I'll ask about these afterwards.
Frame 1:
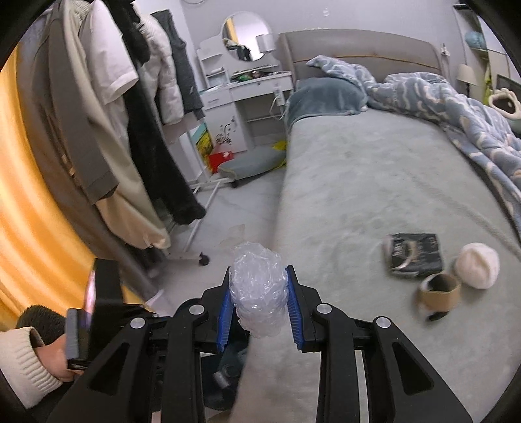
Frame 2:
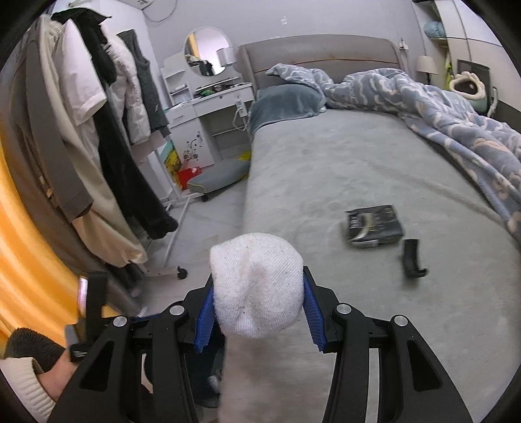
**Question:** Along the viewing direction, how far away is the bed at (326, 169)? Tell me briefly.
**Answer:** 0.387 m.

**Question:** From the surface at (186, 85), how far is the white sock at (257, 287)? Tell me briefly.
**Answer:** About 1.934 m apart.

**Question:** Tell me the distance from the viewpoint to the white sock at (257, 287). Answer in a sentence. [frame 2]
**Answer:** It's roughly 0.094 m from the lens.

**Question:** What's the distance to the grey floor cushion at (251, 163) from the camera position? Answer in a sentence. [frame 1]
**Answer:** I'd estimate 1.352 m.

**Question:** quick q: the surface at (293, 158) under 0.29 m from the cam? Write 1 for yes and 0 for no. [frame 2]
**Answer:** 0

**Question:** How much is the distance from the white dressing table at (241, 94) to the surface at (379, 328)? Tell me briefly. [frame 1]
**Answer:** Around 1.634 m.

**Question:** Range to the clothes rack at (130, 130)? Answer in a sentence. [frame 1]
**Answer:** I'd estimate 0.468 m.

